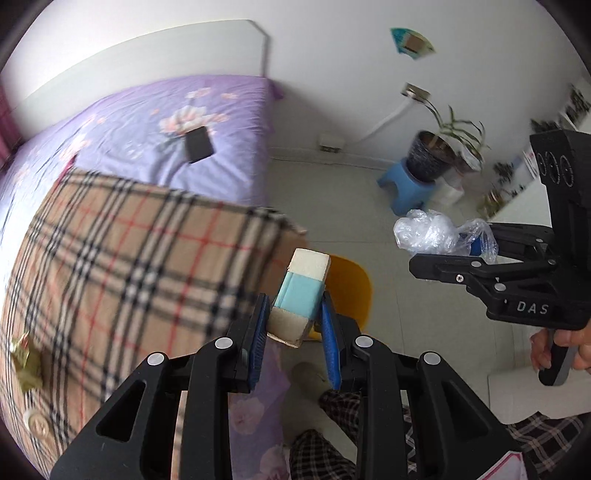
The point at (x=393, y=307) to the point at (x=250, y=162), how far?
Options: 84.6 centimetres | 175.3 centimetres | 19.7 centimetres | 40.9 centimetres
84.6 centimetres
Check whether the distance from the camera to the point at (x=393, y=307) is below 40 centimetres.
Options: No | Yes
No
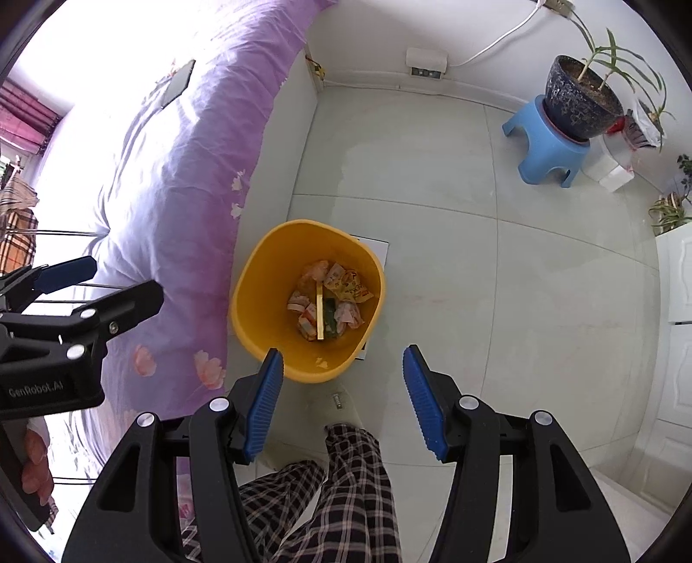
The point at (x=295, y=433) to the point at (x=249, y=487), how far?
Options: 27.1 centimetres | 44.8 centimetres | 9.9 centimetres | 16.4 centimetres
27.1 centimetres
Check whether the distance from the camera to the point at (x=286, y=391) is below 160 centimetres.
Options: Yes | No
Yes
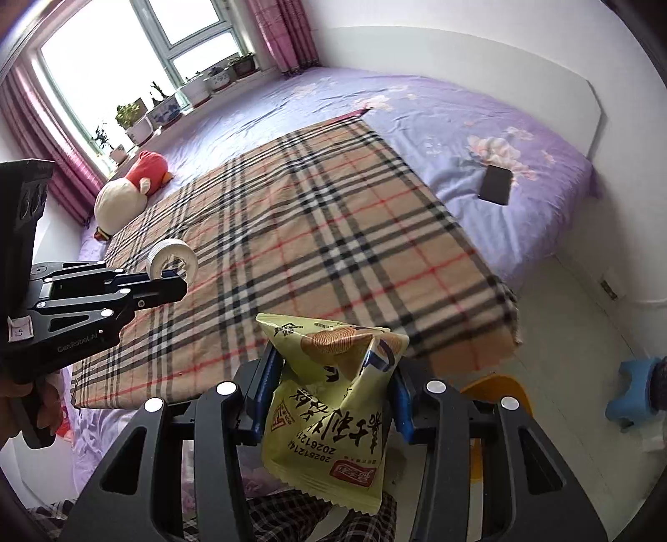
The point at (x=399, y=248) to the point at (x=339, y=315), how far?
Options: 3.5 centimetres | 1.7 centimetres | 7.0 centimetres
7.0 centimetres
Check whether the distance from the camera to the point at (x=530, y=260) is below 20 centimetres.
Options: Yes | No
No
